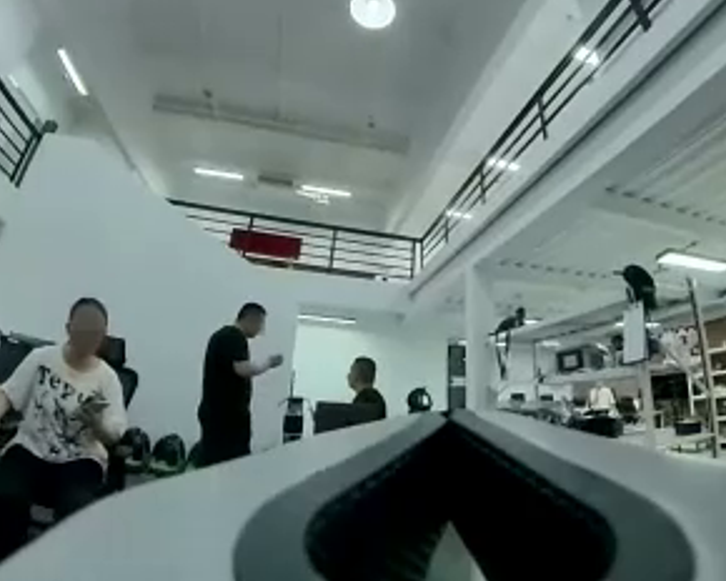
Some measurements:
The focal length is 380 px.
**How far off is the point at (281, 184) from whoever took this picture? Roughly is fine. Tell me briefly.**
The depth at the point at (281, 184) is 8.8 metres.

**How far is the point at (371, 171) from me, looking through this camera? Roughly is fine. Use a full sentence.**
Measured from the camera, the point at (371, 171) is 8.2 metres away.

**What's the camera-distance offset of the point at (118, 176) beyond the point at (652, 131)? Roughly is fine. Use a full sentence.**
The camera's distance to the point at (118, 176) is greater than its distance to the point at (652, 131) by 2.6 metres.

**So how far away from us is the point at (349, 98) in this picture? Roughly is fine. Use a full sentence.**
The distance from the camera to the point at (349, 98) is 6.2 metres.

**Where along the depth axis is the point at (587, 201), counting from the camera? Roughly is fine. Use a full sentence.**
The point at (587, 201) has a depth from the camera of 2.4 metres.

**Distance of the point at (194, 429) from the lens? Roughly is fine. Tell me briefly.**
The point at (194, 429) is at a depth of 3.7 metres.

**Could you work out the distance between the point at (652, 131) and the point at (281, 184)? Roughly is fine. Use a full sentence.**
Between the point at (652, 131) and the point at (281, 184), the distance is 8.2 metres.

